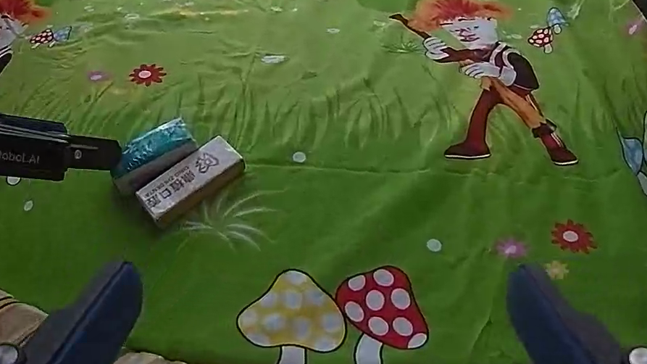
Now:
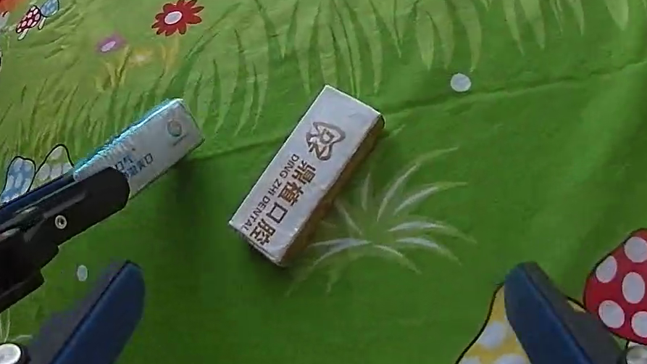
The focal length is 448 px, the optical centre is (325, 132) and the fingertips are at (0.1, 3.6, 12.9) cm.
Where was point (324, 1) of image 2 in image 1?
[239, 92]
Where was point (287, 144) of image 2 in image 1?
[185, 160]
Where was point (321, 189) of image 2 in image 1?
[194, 187]
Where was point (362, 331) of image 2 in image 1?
[191, 277]
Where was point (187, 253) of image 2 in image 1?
[107, 205]
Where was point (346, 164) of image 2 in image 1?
[213, 178]
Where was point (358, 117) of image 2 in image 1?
[229, 156]
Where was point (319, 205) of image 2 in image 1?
[190, 196]
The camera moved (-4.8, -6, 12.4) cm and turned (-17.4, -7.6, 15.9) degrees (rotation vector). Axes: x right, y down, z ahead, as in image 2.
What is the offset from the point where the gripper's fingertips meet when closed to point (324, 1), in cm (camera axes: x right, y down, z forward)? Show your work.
Same point in image 1: (239, 92)
Lens distortion: small
With the camera's turn undone = (239, 92) rotated by (17.4, 7.6, -15.9) degrees = (268, -31)
Parallax in x = 268 - 324 = -56 px
Pixels from centre = 268 - 325 = -57 px
Depth = (focal length × move right - pixels from centre × move ahead) / parallax = (448 × (-4.8) - (-57) × 12.4) / (-56) = (-2150.4 - (-706.8)) / (-56) = -1443.6 / (-56) = 25.8 cm
Right of the camera ≈ -0.1 cm
Down from the camera ≈ -7.7 cm
From the fingertips = (right, down, depth) - fingertips = (-0.1, -7.7, 25.8) - (0.1, 3.6, 12.9) = (-0.2, -11.3, 12.9) cm
Between the fingers? no
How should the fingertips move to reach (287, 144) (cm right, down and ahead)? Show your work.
Same point in image 1: (185, 160)
Lens distortion: small
With the camera's turn undone = (185, 160) rotated by (17.4, 7.6, -15.9) degrees = (240, 54)
Parallax in y = 54 - 144 = -90 px
Pixels from centre = 54 - 132 = -78 px
Depth = (focal length × move down - pixels from centre × move ahead) / parallax = (448 × (-6) - (-78) × 12.4) / (-90) = (-2688 - (-967.2)) / (-90) = -1720.8 / (-90) = 19.1 cm
Right of the camera = (x - centre x) × depth / focal length = (287 - 325) × 19.1 / 448 = -1.6 cm
Down from the camera = (y - centre y) × depth / focal length = (144 - 132) × 19.1 / 448 = 0.5 cm
From the fingertips = (right, down, depth) - fingertips = (-1.6, 0.5, 19.1) - (0.1, 3.6, 12.9) = (-1.7, -3.1, 6.2) cm
Between the fingers? no
